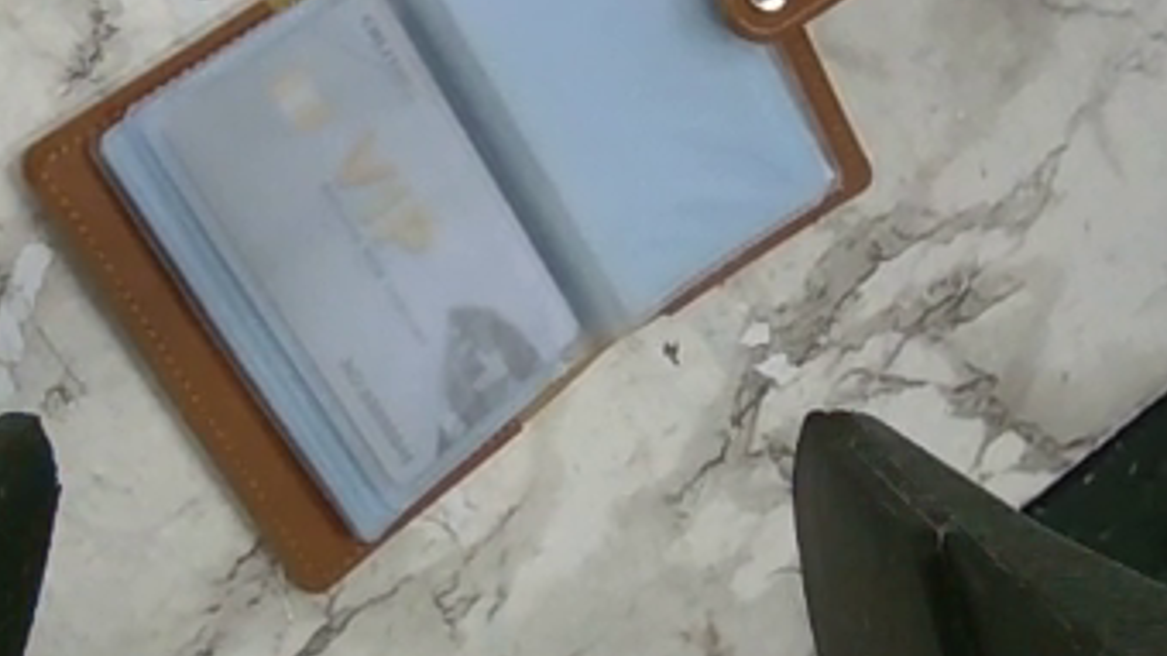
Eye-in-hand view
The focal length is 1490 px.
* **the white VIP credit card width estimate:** 5.4 cm
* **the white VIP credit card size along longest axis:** 9.3 cm
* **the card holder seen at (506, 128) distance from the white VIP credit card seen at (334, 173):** 3.8 cm
